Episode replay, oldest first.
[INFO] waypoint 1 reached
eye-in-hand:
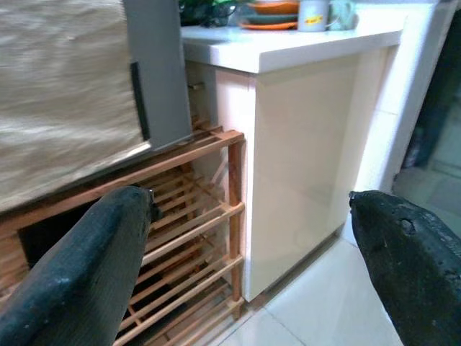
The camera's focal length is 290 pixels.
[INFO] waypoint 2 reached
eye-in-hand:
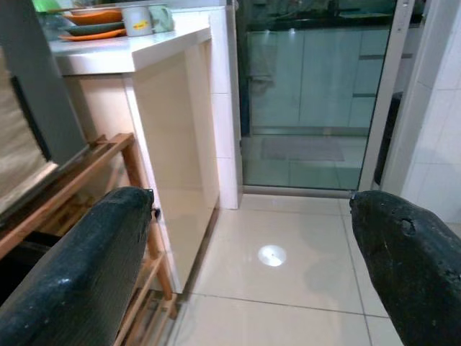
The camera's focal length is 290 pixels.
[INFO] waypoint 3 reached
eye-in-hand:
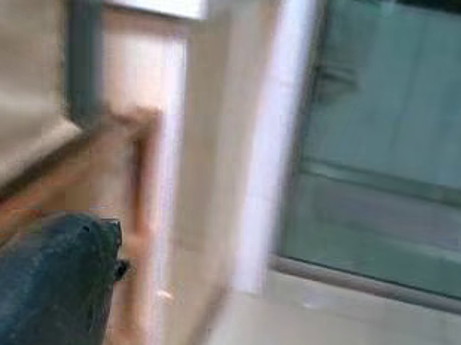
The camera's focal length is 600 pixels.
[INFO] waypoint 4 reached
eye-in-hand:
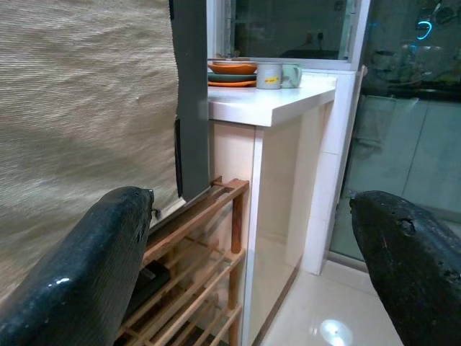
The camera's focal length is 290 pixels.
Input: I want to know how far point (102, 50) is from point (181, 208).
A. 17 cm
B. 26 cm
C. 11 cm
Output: B
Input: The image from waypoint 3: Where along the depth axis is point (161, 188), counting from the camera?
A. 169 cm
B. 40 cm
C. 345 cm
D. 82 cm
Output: D
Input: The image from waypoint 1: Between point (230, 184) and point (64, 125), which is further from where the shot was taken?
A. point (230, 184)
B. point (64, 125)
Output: A
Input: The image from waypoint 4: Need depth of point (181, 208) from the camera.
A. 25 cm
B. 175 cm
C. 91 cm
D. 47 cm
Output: D
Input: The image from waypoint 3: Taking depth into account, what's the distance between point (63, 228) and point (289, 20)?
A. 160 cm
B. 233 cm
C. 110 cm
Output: C
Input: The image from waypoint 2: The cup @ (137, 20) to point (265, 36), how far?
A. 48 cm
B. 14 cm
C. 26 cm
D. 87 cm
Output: A
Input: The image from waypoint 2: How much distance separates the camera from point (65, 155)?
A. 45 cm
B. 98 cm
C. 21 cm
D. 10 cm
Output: A
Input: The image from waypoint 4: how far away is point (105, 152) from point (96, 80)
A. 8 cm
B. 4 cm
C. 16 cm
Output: A
